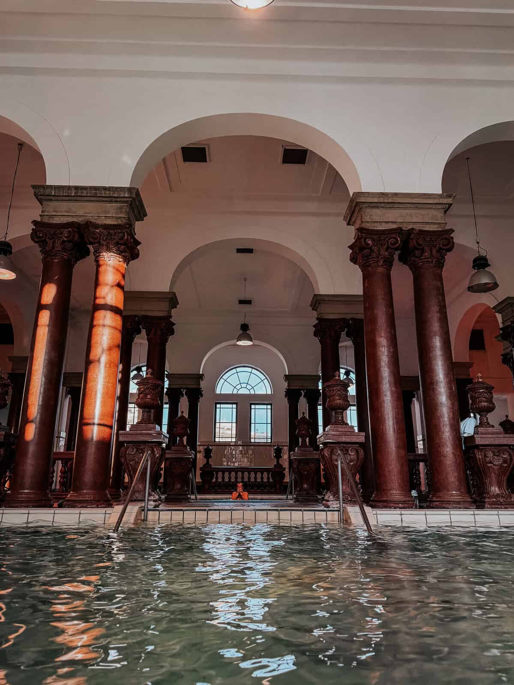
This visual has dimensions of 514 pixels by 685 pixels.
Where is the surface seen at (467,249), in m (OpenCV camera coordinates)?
(4.75, -2.10, 11.55)

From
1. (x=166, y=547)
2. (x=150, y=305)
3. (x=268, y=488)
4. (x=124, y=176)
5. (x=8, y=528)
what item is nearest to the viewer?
(x=166, y=547)

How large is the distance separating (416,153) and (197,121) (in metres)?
3.29

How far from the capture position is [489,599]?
85.6 inches

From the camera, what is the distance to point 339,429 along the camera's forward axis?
6863mm

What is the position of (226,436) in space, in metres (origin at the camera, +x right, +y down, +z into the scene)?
(-1.39, 4.33, 23.47)

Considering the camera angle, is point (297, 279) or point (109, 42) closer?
point (109, 42)

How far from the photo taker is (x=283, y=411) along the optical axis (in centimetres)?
2367

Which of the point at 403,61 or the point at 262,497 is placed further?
the point at 262,497

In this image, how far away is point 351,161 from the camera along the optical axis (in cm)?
751

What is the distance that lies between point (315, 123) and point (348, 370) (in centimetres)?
1718

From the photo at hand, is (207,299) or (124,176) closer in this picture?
(124,176)

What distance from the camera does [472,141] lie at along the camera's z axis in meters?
7.83

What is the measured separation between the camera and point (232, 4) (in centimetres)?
677

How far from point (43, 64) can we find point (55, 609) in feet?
26.0

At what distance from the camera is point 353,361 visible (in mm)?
24375

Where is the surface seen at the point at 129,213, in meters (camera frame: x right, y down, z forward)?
(-1.80, -1.82, 7.24)

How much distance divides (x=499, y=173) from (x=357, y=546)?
9.23 m

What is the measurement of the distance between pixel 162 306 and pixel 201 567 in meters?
8.30

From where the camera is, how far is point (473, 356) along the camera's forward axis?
799 inches

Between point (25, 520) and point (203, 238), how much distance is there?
717 cm

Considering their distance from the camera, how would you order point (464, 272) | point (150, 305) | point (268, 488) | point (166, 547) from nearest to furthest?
point (166, 547)
point (150, 305)
point (464, 272)
point (268, 488)

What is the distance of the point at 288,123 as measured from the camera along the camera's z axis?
25.3 ft
